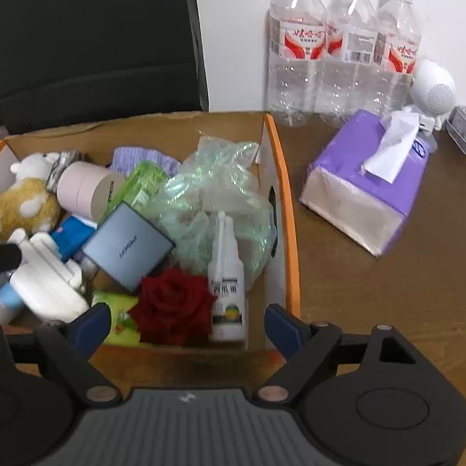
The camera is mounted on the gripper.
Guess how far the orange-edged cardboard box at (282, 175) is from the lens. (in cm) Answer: 21.7 cm
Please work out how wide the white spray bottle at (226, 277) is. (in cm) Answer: 2.7 cm
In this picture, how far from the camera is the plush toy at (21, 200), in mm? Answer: 261 mm
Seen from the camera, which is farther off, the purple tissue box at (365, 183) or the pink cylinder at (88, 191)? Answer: The pink cylinder
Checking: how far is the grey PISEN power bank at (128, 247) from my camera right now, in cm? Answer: 22.8 cm
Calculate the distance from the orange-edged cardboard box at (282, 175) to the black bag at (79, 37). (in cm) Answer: 23.1 cm
